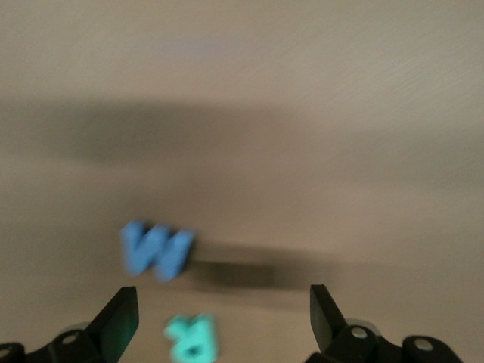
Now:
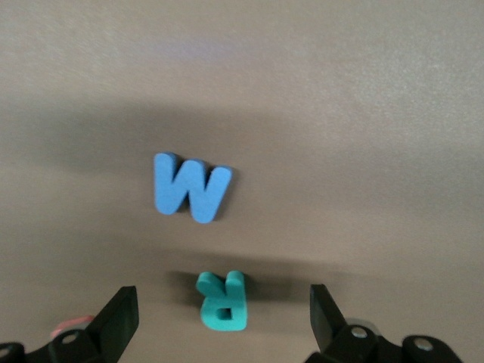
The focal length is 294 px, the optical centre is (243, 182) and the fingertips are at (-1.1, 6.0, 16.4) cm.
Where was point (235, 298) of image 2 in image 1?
[203, 338]
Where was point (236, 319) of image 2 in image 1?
[205, 354]
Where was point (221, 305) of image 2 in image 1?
[189, 345]
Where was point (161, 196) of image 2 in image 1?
[128, 261]
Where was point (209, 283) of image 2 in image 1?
[179, 328]
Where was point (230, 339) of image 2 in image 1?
out of view
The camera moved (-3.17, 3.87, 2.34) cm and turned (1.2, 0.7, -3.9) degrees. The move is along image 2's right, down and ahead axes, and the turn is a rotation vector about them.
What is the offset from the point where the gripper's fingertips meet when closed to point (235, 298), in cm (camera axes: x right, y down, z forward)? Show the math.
Match in image 1: (203, 338)
Lens distortion: small
With the camera's turn undone = (203, 338) rotated by (-1.2, -0.7, 3.9) degrees = (188, 343)
Disparity in x = 188 - 235 = -47 px
Pixels from centre = 188 - 243 = -55 px
Depth = (focal length × move right - pixels from centre × move ahead) / disparity = (294 × (-3.17) - (-55) × 2.34) / (-47) = (-931.98 - (-128.7)) / (-47) = -803.28 / (-47) = 17.1 cm
Right of the camera = (x - centre x) × depth / focal length = (235 - 243) × 17.1 / 294 = -0.5 cm
Down from the camera = (y - centre y) × depth / focal length = (298 - 182) × 17.1 / 294 = 6.7 cm
From the fingertips = (right, down, depth) - fingertips = (-0.5, 6.7, 17.1) - (-1.1, 6.0, 16.4) = (0.6, 0.7, 0.7) cm
Would closing now pinch that exact spot? maybe
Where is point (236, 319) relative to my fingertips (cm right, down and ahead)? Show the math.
Match in image 1: (205, 354)
Lens distortion: small
With the camera's turn undone = (205, 354) rotated by (-1.2, -0.7, 3.9) degrees = (189, 360)
Disparity in x = 189 - 236 = -47 px
Pixels from centre = 189 - 243 = -54 px
Depth = (focal length × move right - pixels from centre × move ahead) / disparity = (294 × (-3.17) - (-54) × 2.34) / (-47) = (-931.98 - (-126.36)) / (-47) = -805.62 / (-47) = 17.1 cm
Right of the camera = (x - centre x) × depth / focal length = (236 - 243) × 17.1 / 294 = -0.4 cm
Down from the camera = (y - centre y) × depth / focal length = (319 - 182) × 17.1 / 294 = 8.0 cm
From the fingertips = (right, down, depth) - fingertips = (-0.4, 8.0, 17.1) - (-1.1, 6.0, 16.4) = (0.7, 2.0, 0.7) cm
Would closing now pinch that exact spot? no
